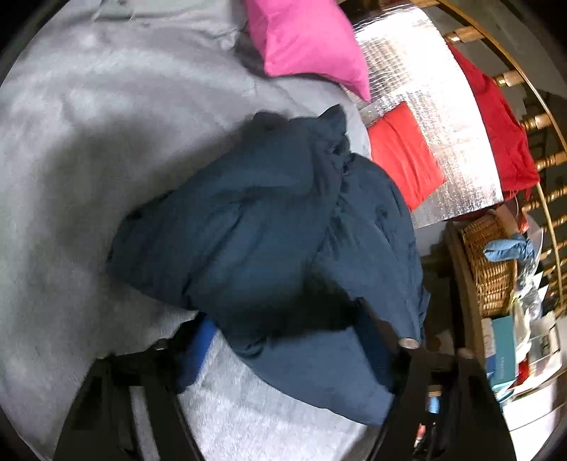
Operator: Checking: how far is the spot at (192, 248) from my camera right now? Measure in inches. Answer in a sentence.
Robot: From the lens, the spot at (192, 248) is about 3.6 inches away.
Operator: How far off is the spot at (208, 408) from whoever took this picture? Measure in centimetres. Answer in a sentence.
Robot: Seen from the camera, the spot at (208, 408) lies at a depth of 9.9 centimetres.
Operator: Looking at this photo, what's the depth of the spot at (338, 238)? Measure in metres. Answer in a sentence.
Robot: The spot at (338, 238) sits 0.141 metres from the camera.
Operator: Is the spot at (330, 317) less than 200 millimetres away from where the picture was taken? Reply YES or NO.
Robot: YES
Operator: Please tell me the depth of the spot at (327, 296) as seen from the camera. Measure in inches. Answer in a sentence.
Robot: The distance between the lens and the spot at (327, 296) is 4.7 inches.
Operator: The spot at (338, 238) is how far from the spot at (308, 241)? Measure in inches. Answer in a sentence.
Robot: In the real scene, the spot at (308, 241) and the spot at (338, 238) are separated by 1.2 inches, point to point.
